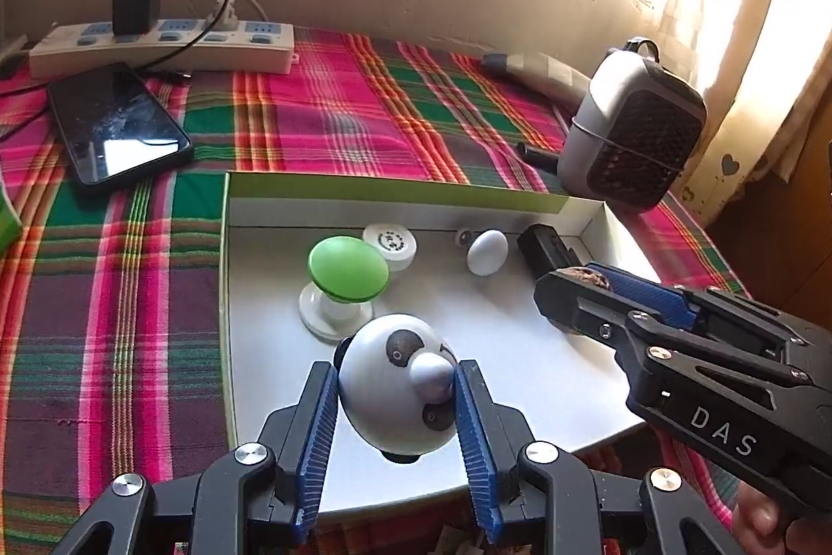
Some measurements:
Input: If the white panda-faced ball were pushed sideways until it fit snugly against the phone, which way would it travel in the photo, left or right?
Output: left
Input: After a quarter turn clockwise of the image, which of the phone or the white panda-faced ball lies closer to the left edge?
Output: the white panda-faced ball
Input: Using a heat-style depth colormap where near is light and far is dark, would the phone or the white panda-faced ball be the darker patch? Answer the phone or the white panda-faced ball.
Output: the phone
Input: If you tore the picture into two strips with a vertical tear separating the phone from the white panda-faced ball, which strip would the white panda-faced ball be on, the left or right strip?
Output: right
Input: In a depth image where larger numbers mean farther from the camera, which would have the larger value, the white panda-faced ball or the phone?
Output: the phone
